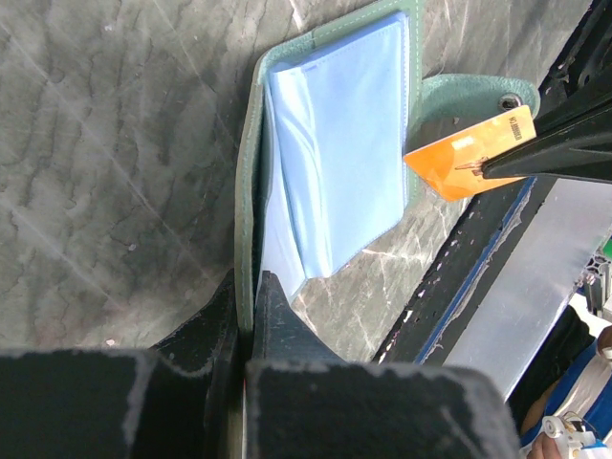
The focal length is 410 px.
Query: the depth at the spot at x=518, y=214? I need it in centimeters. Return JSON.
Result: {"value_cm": 34.7}
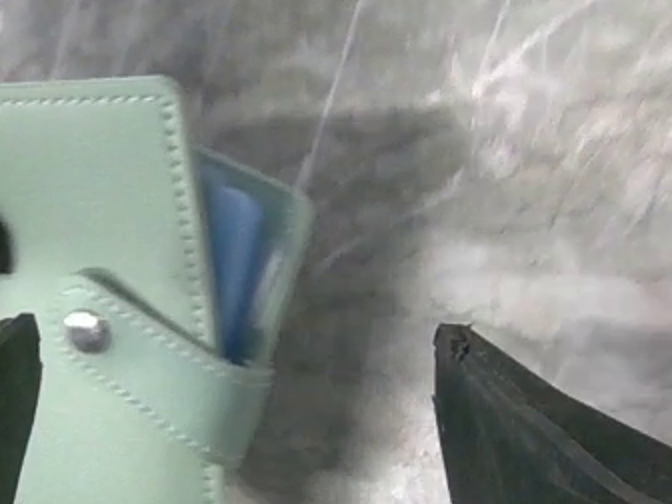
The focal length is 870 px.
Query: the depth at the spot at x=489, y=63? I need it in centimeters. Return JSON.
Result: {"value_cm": 17.8}
